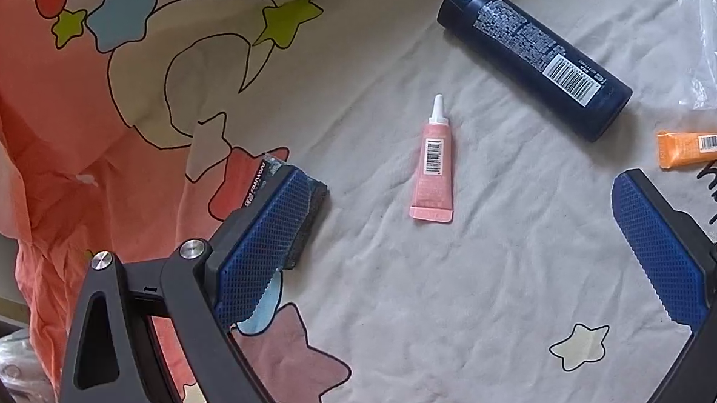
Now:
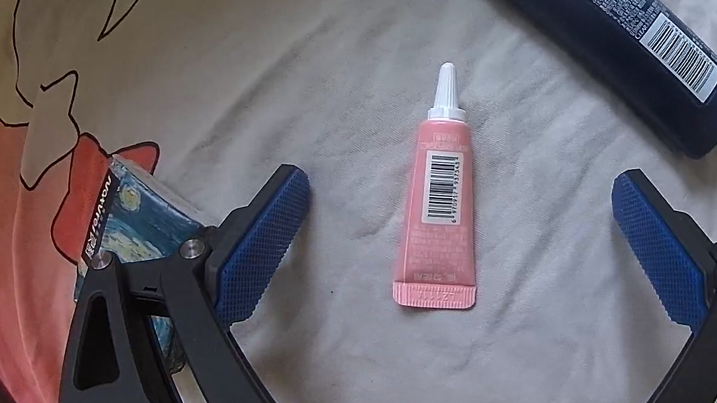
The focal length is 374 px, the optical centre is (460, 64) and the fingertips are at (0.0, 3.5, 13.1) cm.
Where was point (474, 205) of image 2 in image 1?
[453, 166]
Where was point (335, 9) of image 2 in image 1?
[384, 69]
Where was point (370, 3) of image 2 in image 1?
[403, 64]
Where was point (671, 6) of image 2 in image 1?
[594, 41]
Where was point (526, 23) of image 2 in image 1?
[490, 66]
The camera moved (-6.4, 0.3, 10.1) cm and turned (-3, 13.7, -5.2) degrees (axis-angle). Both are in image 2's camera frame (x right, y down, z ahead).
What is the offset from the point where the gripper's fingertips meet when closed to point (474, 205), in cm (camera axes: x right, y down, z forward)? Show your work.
Match in image 1: (453, 166)
Lens distortion: small
With the camera's turn undone = (453, 166) rotated by (3, -13.7, 5.2) degrees = (353, 143)
Disparity in x = 353 - 474 = -121 px
Pixels from centre = 353 - 460 = -107 px
Depth = (focal length * move right - pixels from centre * move ahead) / disparity = (374 * (-6.4) - (-107) * 10.1) / (-121) = (-2393.6 - (-1080.7)) / (-121) = -1312.9 / (-121) = 10.9 cm
Right of the camera: about 0.4 cm
Down from the camera: about 4.3 cm
From the fingertips = (right, down, depth) - fingertips = (0.4, 4.3, 10.9) - (0.0, 3.5, 13.1) = (0.4, 0.8, -2.2) cm
Would closing now pinch that exact spot? yes
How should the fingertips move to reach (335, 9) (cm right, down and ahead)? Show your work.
Match in image 1: (384, 69)
Lens distortion: too large to triangulate
Estimated depth: about 13.7 cm
Right of the camera: about -4.8 cm
Down from the camera: about -2.1 cm
From the fingertips = (right, down, depth) - fingertips = (-4.8, -2.1, 13.7) - (0.0, 3.5, 13.1) = (-4.8, -5.6, 0.6) cm
Would closing now pinch that exact spot? no
